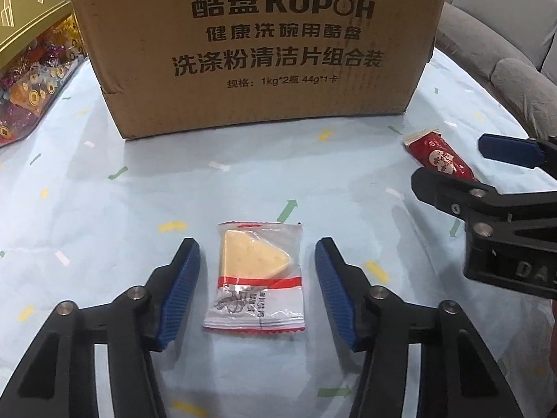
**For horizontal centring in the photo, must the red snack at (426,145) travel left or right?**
left

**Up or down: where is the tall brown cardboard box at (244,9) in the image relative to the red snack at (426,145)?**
up

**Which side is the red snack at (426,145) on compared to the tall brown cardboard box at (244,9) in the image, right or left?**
right

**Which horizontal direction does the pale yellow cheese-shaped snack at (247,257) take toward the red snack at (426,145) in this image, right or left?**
right

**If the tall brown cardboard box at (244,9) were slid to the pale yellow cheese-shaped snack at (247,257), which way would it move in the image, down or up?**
down

